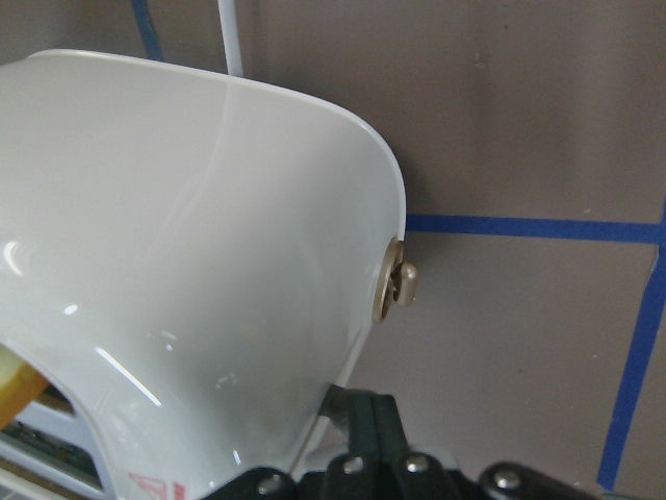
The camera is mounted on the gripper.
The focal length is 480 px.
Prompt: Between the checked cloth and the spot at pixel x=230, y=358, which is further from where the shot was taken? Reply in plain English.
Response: I'd need a view that shows the checked cloth, and this one doesn't.

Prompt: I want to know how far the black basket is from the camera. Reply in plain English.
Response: I don't see a black basket.

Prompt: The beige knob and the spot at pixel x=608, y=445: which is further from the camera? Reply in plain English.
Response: My answer is the spot at pixel x=608, y=445.

